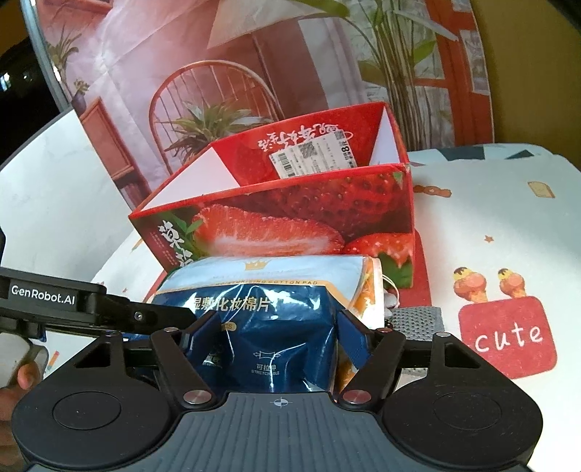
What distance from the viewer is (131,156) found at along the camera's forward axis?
32.04 inches

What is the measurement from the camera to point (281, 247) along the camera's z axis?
255 millimetres

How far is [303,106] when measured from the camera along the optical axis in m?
0.586

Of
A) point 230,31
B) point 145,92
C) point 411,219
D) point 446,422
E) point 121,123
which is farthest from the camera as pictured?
point 121,123

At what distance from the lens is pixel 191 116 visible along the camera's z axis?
666 millimetres

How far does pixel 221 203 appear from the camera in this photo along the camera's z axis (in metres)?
0.238

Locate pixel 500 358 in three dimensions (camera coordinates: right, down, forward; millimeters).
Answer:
(180, 86, 153)

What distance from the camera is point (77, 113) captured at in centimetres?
71.8

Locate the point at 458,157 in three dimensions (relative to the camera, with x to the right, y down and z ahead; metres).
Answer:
(0.330, -0.178, 0.399)

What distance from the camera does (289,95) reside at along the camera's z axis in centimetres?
57.3

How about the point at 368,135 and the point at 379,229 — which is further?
the point at 368,135

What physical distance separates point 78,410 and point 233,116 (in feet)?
2.378

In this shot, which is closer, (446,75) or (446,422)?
(446,422)

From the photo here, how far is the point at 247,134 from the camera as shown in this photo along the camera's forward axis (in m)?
0.423

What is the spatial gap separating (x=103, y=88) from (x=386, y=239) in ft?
3.162

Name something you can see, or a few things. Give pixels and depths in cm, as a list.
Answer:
- box (291,211): 22.3 cm
- white cartoon-print cloth (508,236): 23.3 cm

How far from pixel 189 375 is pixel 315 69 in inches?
25.45

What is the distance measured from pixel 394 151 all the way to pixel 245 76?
52.1 centimetres
